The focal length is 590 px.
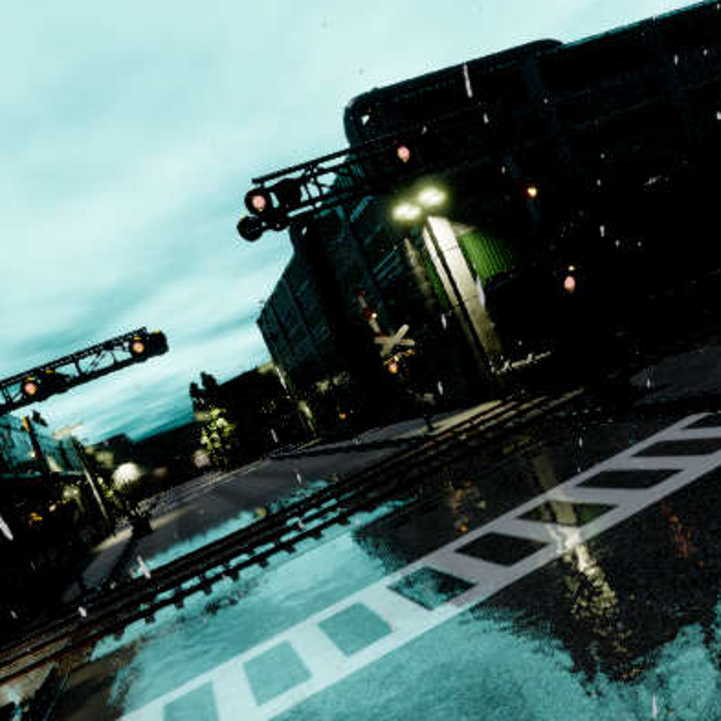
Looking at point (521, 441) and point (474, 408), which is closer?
point (521, 441)

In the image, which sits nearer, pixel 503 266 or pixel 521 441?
pixel 521 441

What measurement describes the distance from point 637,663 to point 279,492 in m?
27.1

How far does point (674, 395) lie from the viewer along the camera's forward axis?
1476 cm

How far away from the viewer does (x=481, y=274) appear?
1154 inches

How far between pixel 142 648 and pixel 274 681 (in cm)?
594

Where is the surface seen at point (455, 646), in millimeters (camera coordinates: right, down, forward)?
(1169, 3574, 7060)

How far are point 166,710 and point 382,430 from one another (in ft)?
104

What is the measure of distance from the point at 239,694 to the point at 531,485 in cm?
766

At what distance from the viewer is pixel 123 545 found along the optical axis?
3553cm

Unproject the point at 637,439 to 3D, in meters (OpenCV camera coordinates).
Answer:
(5.93, 1.80, 13.22)

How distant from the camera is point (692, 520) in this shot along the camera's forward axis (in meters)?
8.15

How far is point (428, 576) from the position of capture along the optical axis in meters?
9.81

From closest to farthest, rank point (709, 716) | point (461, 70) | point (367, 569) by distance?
1. point (709, 716)
2. point (367, 569)
3. point (461, 70)

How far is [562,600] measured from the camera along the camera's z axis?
723 centimetres

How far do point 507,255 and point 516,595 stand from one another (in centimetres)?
2400

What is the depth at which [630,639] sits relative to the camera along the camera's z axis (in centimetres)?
591

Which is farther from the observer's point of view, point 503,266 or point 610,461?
point 503,266

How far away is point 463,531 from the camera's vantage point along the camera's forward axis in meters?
11.6

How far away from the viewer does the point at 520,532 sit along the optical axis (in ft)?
33.6

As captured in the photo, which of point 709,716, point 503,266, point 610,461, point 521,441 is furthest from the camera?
point 503,266

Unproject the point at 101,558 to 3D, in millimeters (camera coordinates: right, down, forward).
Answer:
(-15914, 12200, 33524)

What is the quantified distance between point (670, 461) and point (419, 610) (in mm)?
5501
